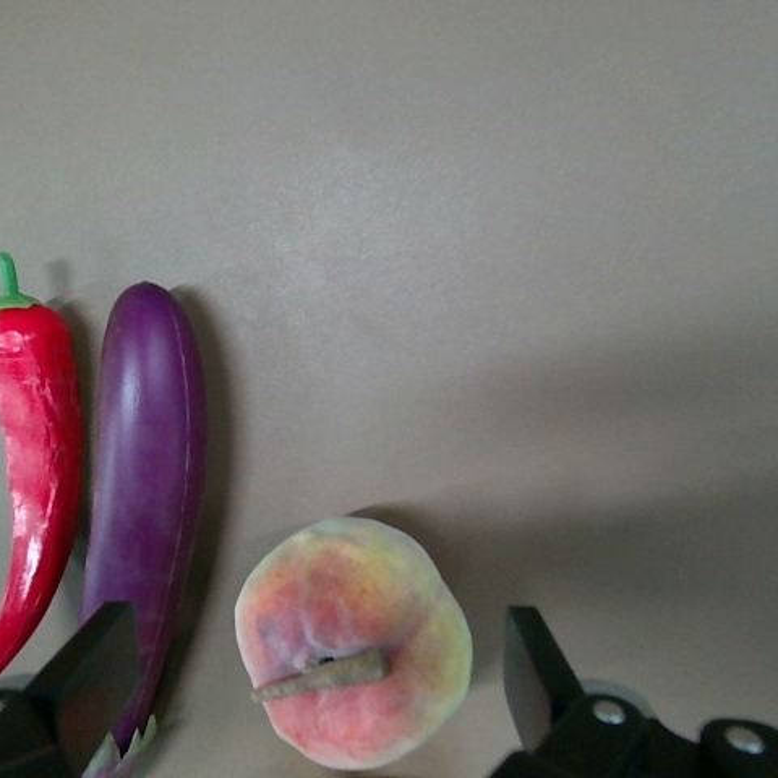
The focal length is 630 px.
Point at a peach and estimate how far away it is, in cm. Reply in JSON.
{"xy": [352, 641], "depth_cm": 18.5}
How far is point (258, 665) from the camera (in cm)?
19.8
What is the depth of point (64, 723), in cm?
11.5
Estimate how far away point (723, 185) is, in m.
0.204
